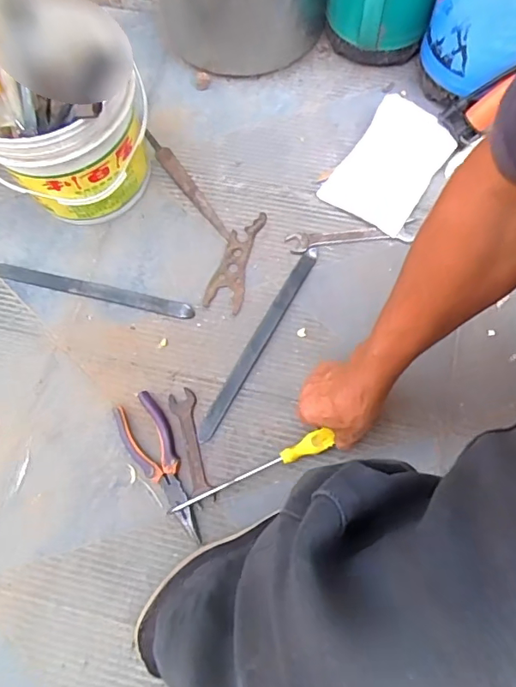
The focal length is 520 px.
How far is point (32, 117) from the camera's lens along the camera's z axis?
694mm

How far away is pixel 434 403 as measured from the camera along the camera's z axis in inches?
25.05

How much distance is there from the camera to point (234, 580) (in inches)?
14.21

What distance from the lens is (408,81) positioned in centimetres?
79.0

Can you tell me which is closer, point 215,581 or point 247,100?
point 215,581

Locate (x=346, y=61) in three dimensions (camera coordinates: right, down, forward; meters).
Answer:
(0.138, -0.439, 0.800)

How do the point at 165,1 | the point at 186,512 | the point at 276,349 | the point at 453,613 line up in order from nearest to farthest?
the point at 453,613 → the point at 186,512 → the point at 276,349 → the point at 165,1

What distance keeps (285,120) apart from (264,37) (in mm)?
139

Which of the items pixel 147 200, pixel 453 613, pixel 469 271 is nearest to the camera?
pixel 453 613

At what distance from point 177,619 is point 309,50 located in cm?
80.8

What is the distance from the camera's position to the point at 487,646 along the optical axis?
115 mm

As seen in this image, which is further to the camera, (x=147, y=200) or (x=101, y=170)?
(x=147, y=200)

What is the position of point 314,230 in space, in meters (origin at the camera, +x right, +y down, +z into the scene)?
(0.078, -0.156, 0.712)

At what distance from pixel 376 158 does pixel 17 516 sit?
66.3cm

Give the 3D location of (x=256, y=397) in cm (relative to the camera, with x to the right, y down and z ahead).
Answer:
(-0.2, 6.7, 64.2)

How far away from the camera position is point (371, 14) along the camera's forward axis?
69.5 cm

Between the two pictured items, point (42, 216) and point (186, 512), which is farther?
point (42, 216)

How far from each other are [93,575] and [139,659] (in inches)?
3.94

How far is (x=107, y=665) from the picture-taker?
547mm

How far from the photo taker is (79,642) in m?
0.553

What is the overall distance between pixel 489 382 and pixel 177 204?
481 millimetres

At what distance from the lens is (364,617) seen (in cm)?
12.7

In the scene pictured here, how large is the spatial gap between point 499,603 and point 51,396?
1.986 feet
